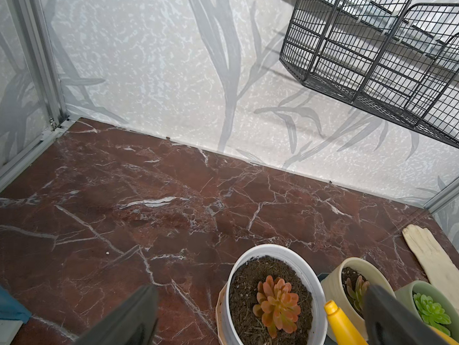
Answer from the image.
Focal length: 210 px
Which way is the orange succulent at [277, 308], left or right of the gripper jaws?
right
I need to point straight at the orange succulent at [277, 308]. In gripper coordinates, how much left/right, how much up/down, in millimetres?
right 23 millimetres, down 164 millimetres
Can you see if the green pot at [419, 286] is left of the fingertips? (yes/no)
no
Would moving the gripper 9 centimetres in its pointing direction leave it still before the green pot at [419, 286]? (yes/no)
yes
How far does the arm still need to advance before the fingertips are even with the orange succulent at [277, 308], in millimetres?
about 101 millimetres
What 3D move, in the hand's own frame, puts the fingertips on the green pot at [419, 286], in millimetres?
right 297 millimetres, down 261 millimetres, forward 202 millimetres
